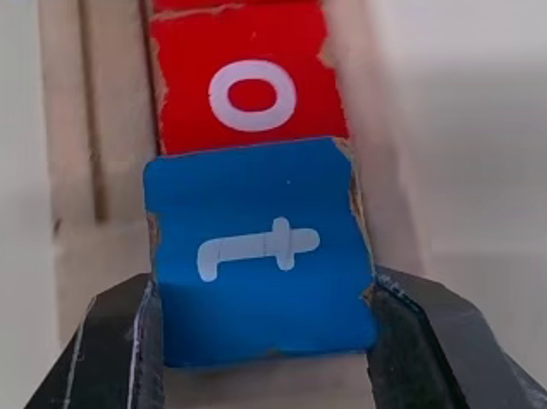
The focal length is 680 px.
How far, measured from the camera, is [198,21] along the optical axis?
0.12 meters

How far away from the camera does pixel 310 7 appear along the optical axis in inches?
4.77

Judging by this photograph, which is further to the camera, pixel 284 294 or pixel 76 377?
pixel 284 294

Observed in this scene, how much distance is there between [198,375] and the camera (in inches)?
4.22

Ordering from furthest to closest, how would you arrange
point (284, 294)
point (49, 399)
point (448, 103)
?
point (448, 103) → point (284, 294) → point (49, 399)

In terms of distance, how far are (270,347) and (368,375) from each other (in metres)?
0.02

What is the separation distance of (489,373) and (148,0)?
8.7cm

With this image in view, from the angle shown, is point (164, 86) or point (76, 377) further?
point (164, 86)

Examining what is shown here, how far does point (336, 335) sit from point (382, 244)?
0.098ft

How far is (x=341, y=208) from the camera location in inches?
3.98

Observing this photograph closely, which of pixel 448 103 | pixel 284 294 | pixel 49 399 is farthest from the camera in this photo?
pixel 448 103

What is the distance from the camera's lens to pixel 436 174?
12.7cm

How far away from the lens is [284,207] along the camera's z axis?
3.96 inches

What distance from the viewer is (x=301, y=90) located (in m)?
0.12

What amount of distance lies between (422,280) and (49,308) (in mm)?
60

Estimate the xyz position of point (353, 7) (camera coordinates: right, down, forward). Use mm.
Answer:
(15, -38, 136)

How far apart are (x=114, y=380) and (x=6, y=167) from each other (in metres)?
0.06

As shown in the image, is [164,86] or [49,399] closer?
[49,399]

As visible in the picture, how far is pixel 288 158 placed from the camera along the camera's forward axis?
104 mm

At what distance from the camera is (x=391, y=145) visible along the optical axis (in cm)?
12.7

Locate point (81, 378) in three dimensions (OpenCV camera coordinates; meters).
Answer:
(-0.020, 0.018, 0.068)

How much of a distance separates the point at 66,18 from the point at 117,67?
15mm

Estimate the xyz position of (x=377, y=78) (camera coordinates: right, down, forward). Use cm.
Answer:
(1.9, -2.3, 13.1)
